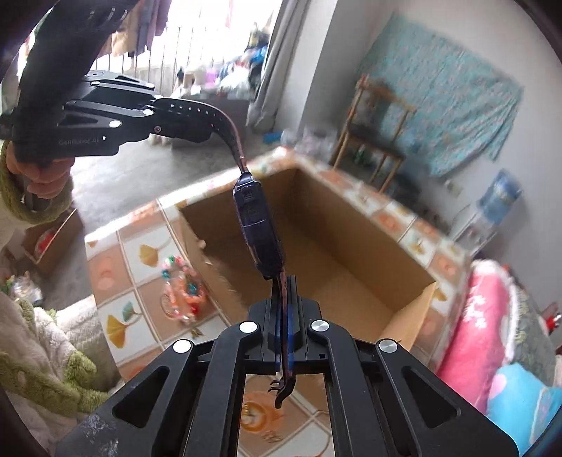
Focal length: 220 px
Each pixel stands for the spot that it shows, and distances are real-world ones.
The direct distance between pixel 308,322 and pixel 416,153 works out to 6.1 feet.
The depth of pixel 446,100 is 3.5 feet.
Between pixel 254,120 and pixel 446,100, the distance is 5.3 feet.
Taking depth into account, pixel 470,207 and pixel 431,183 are 1.3 feet apart.
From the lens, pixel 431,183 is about 4.8 feet away.
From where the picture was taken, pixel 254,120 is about 5.5 feet away.
